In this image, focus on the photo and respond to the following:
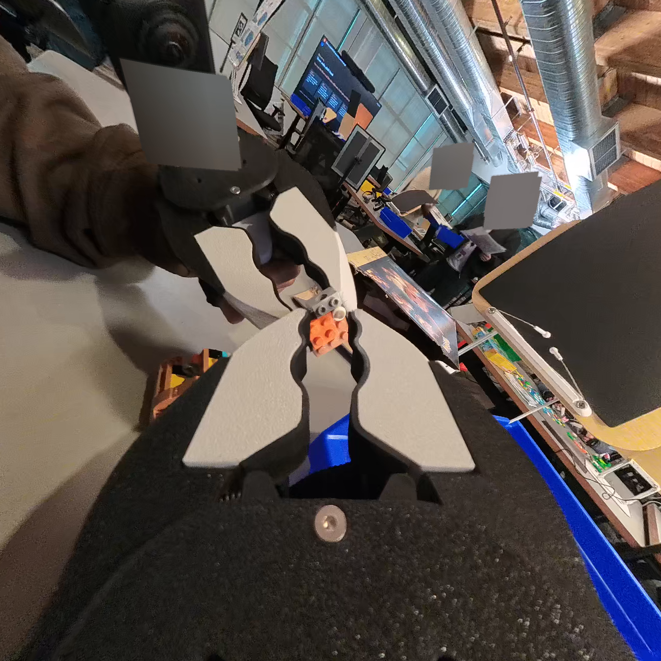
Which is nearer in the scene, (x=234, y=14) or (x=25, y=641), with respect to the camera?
(x=25, y=641)

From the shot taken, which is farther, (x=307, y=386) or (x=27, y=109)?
(x=307, y=386)

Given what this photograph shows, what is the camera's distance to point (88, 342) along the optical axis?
20.1 cm

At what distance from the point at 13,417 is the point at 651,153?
5.519 meters

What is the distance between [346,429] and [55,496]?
0.170 metres

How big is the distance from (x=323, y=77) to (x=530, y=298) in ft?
20.375

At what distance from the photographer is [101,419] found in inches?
6.90

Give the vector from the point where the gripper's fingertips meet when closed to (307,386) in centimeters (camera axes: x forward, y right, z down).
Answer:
(16.8, -2.5, 7.2)

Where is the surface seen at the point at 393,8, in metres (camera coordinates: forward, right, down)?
(4.284, 0.971, -4.970)

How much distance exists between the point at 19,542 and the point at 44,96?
276mm

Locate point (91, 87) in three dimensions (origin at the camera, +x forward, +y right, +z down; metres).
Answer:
(0.463, -0.400, -0.405)

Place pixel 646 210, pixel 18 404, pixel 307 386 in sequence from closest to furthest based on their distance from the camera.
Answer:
1. pixel 18 404
2. pixel 307 386
3. pixel 646 210

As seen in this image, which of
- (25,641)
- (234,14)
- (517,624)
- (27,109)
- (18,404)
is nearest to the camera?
(517,624)

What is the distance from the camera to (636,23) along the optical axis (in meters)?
2.606

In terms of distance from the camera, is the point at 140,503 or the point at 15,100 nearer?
the point at 140,503

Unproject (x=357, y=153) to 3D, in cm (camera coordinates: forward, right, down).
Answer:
(189.1, 18.7, -120.6)

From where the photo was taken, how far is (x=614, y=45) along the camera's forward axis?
2.703m

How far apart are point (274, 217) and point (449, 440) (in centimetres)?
15.0

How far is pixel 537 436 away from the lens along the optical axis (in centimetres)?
146.9

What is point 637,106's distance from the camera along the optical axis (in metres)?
3.425

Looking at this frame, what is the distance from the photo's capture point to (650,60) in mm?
2494

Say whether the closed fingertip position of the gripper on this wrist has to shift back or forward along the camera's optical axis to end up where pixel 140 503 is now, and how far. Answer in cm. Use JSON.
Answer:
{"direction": "back", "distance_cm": 8.9}

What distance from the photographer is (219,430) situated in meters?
0.070

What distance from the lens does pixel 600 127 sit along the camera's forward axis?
308.6 centimetres

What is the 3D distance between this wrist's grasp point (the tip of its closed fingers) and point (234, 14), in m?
7.522

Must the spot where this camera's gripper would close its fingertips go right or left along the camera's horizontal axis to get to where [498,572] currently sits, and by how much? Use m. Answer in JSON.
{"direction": "right", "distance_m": 0.028}

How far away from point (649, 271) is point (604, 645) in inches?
23.61
